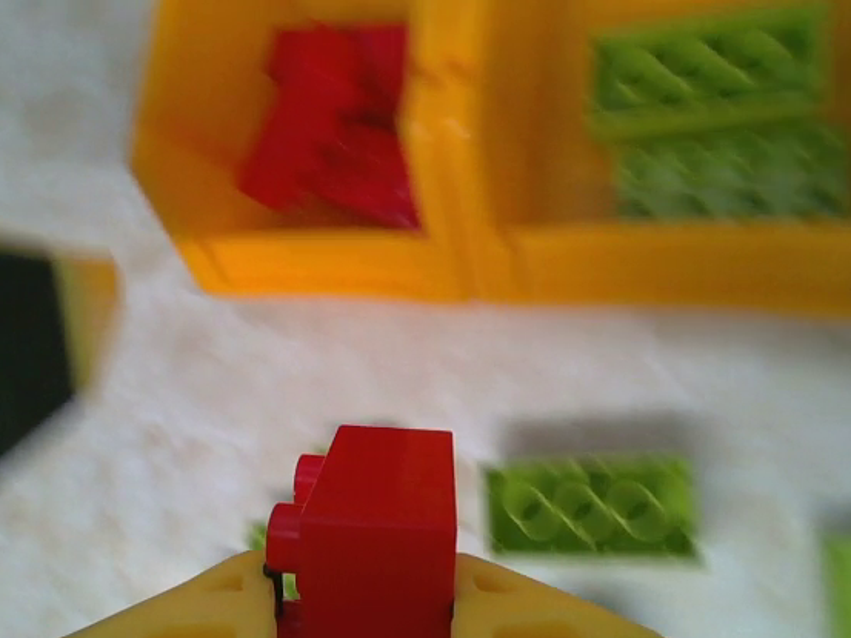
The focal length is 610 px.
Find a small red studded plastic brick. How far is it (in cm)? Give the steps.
Pixel: (376, 546)
Opposite edges: (296, 574), (453, 574)
Apparent size = 453 - 296 = 157 px
Physical size: about 2.0 cm
Depth = focal length * physical size / apparent size = 610 * 2.0 / 157 = 7.8 cm
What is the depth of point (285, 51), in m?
0.24
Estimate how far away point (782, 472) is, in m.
0.18
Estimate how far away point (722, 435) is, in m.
0.19
